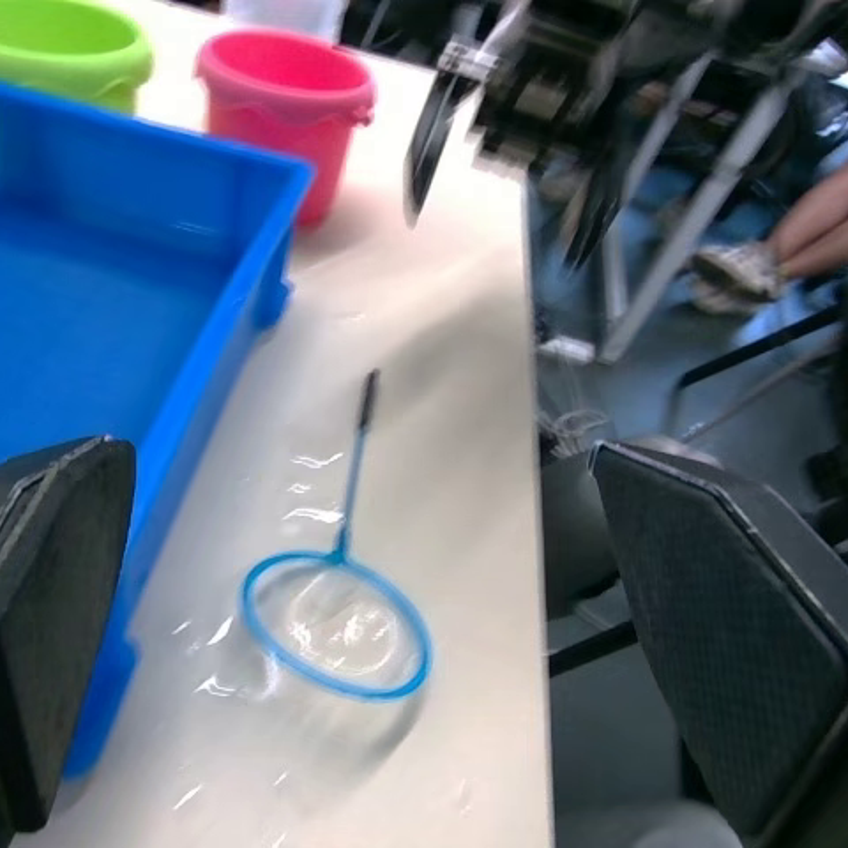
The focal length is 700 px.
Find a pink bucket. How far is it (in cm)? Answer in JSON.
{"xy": [288, 92], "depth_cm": 40.2}
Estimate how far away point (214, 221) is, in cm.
38.1
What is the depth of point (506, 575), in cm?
30.0
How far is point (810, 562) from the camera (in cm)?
6.2
